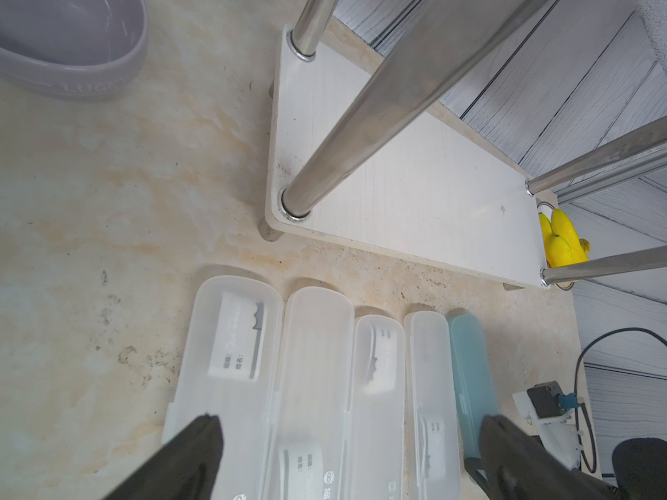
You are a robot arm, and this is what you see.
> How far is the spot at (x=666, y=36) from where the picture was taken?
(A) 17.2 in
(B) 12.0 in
A
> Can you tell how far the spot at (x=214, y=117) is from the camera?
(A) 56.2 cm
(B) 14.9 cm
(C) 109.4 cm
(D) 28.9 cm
D
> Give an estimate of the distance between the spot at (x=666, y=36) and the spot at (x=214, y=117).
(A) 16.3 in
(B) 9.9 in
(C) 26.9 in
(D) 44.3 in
C
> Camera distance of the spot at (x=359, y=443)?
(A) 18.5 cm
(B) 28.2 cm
B
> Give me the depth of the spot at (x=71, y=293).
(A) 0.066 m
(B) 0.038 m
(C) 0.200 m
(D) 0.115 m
C
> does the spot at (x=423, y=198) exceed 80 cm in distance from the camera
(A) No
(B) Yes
A
